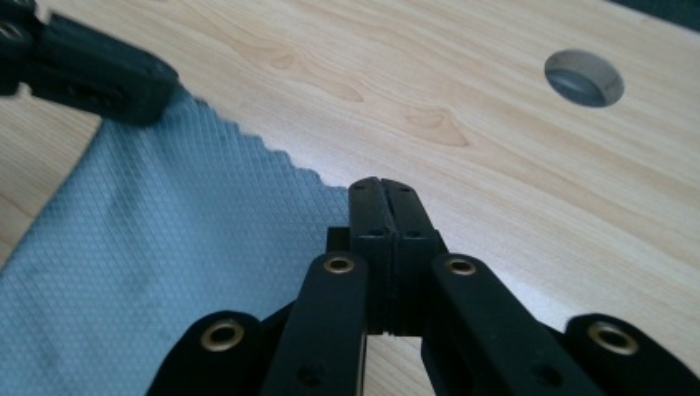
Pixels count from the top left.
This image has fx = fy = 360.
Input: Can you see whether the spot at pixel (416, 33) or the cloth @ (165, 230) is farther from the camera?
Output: Farther: the spot at pixel (416, 33)
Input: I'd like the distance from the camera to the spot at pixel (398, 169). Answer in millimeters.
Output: The camera is 197 mm from the spot at pixel (398, 169).
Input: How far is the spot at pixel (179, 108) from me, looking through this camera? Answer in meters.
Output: Close to 0.132 m.
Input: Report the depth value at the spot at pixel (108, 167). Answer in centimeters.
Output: 14.1 cm, roughly.
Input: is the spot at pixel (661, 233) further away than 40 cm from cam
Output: No.
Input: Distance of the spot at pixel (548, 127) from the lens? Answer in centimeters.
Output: Somewhere near 21.1 cm.
